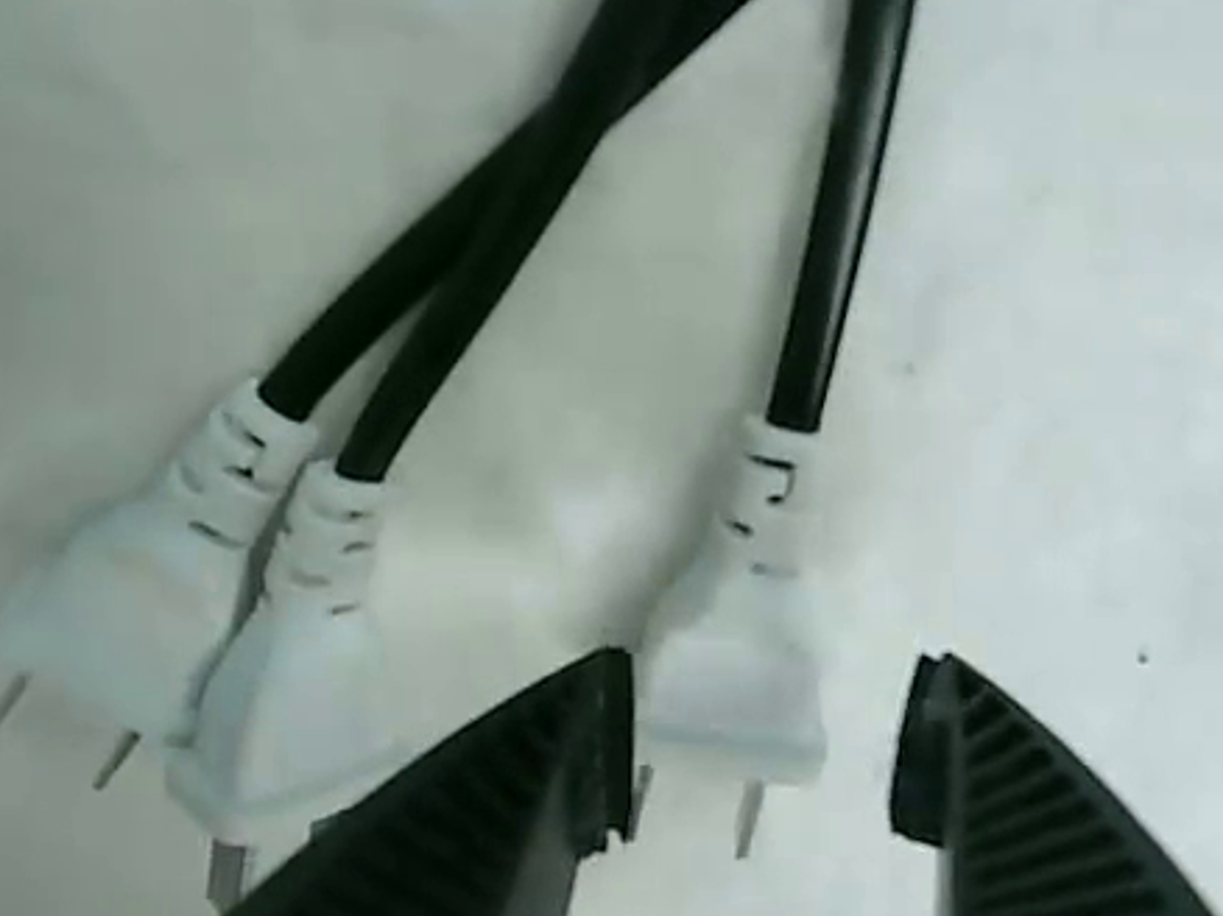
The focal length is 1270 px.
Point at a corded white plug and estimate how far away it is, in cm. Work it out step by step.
Pixel: (127, 612)
Opposite edges: (70, 539), (239, 613)
Size in pixels = √((239 - 70)² + (613 - 539)²) = 184 px
True size ≈ 1.8 cm
Depth = focal length × true size / size in pixels = 1270 × 1.8 / 184 = 12.4 cm
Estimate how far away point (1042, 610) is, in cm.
13.6
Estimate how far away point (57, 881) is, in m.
0.163
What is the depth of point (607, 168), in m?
0.112
